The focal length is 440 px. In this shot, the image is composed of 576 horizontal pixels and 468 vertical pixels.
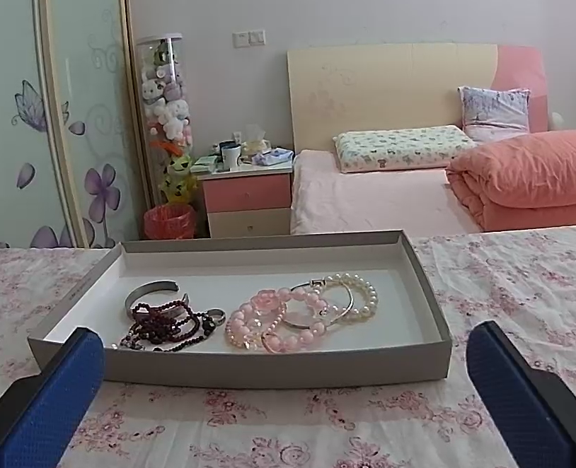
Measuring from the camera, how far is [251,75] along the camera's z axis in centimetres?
224.8

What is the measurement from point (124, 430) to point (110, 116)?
204.0 cm

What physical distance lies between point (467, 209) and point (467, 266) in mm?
1065

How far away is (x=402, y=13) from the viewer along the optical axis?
208.4cm

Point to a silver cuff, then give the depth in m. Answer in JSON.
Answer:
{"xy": [149, 289], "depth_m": 0.436}

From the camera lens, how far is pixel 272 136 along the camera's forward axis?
2.363 meters

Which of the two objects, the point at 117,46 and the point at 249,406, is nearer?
the point at 249,406

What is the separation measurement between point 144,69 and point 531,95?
2.132 metres

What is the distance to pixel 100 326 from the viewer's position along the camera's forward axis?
0.380 meters

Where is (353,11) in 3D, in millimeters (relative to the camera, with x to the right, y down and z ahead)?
(352, -1179, 2097)

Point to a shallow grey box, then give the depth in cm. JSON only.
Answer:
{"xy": [260, 367], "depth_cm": 28.5}

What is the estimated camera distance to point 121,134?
2.124 meters

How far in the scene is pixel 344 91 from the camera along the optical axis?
2.192 meters

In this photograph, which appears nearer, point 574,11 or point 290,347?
point 290,347

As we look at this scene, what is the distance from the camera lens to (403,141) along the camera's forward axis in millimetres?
1983

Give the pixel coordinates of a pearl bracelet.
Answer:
(362, 296)

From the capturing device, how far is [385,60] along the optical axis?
6.986ft

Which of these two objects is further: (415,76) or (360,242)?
(415,76)

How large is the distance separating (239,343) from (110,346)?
0.379 feet

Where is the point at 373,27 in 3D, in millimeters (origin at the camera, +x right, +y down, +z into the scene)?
(460, -1101, 2123)
